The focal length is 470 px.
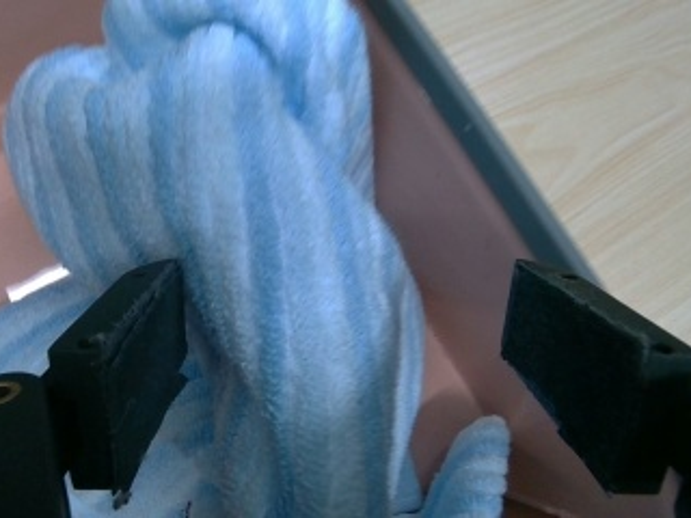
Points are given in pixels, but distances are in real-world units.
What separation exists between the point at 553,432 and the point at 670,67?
22.7 centimetres

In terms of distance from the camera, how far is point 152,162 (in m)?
0.103

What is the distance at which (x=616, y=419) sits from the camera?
0.072 meters

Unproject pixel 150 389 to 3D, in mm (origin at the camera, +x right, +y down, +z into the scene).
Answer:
(-33, 22, 77)

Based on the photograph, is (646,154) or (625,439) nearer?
(625,439)

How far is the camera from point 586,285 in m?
0.085

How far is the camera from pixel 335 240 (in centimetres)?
10.3

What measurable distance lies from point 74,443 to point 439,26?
256 mm

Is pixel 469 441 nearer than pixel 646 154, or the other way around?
pixel 469 441

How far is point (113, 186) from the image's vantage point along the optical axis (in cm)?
10.8

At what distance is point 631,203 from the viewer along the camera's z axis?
0.245 metres

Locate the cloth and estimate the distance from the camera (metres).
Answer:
[279,249], 0.101 metres

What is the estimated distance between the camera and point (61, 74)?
0.361ft

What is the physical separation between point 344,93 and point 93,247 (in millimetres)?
74

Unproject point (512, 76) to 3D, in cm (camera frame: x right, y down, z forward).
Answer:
(8.7, -9.5, 25.3)

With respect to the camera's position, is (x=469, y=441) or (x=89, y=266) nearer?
(x=89, y=266)

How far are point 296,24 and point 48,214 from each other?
81mm

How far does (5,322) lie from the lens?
0.498ft
